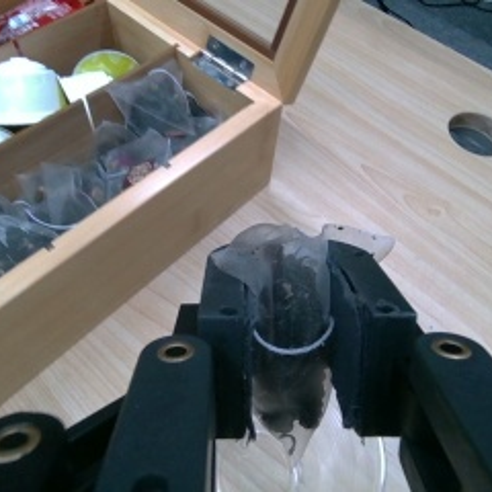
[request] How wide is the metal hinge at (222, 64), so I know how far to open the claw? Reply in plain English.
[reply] Edge to edge, the metal hinge at (222, 64) spans 0.020 m.
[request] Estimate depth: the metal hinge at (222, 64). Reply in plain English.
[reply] Seen from the camera, the metal hinge at (222, 64) lies at a depth of 0.271 m.
